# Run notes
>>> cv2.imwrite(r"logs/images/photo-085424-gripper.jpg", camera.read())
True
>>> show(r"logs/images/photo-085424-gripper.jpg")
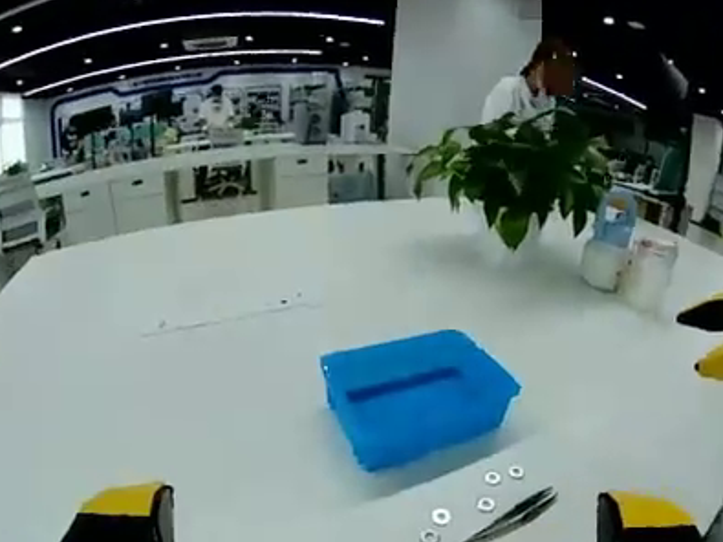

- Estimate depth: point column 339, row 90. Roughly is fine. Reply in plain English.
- Roughly 498cm.
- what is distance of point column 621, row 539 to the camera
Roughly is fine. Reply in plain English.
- Looks like 6cm.
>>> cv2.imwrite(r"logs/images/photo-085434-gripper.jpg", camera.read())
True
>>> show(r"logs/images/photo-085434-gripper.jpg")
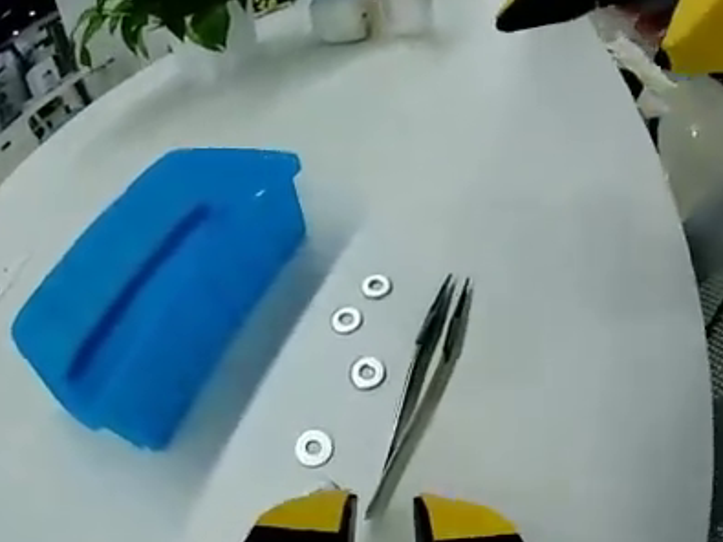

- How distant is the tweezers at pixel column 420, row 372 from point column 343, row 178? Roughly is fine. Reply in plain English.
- It comes to 16cm.
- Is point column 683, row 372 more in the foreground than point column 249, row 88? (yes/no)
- yes
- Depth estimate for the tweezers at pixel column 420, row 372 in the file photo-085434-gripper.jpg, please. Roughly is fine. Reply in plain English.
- The depth is 17cm.
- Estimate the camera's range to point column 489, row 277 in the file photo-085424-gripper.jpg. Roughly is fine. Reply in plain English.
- About 69cm from the camera.
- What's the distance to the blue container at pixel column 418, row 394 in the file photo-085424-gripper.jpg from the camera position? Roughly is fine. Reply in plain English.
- Somewhere near 40cm.
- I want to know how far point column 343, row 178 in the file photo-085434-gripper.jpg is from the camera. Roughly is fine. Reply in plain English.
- Approximately 28cm.
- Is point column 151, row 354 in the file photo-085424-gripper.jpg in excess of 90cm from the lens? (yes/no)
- no
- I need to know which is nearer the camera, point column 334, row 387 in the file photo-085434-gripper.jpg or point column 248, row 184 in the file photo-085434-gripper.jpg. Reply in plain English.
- point column 334, row 387 in the file photo-085434-gripper.jpg
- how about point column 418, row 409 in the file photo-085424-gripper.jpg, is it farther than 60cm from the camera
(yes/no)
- no
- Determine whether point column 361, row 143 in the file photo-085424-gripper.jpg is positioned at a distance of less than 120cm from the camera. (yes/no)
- no
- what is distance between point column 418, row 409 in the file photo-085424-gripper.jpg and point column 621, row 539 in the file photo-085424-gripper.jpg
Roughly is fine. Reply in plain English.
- About 33cm apart.
